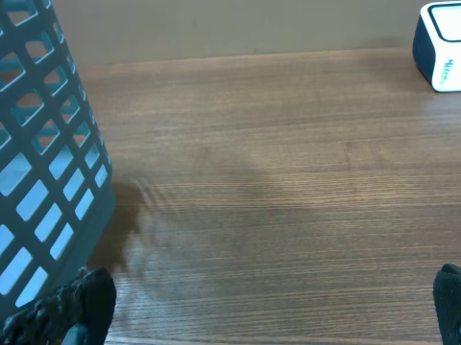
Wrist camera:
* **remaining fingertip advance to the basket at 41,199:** 0.109 m
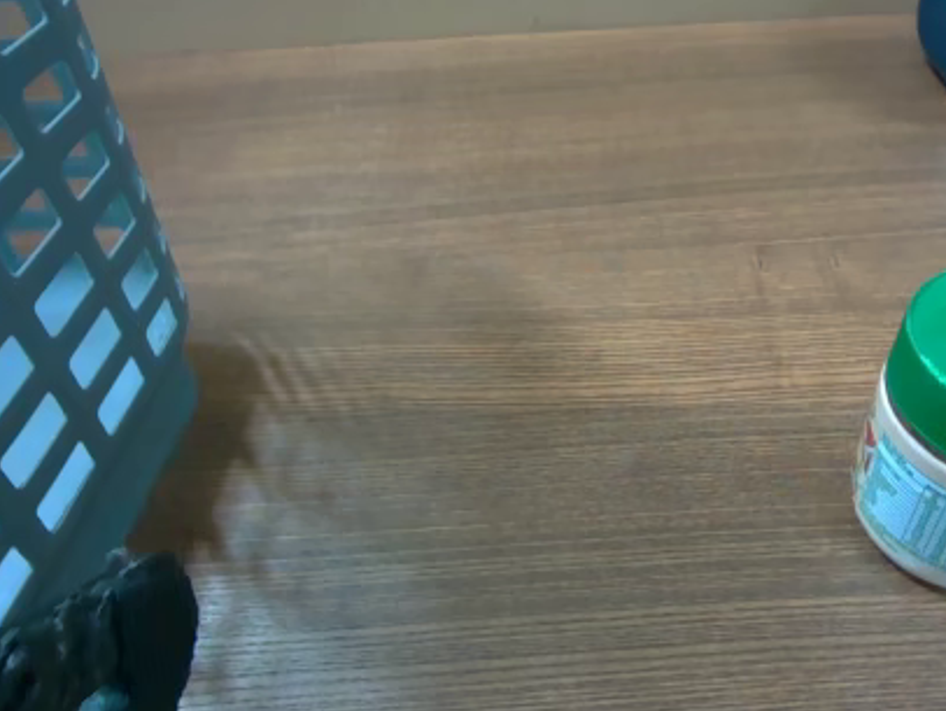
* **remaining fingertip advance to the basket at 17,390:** 0.105 m
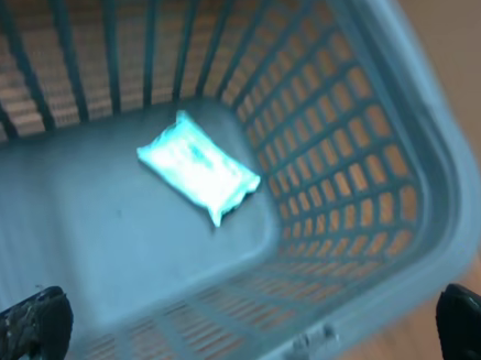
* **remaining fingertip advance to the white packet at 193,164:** 0.312 m
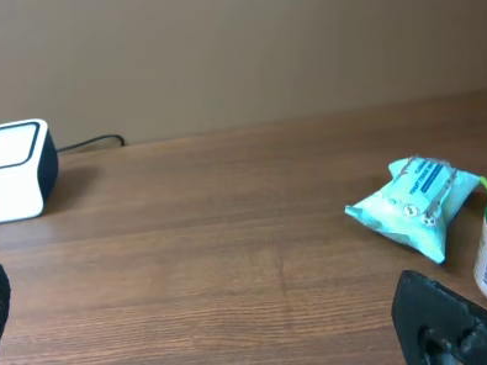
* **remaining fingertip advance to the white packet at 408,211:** 0.211 m
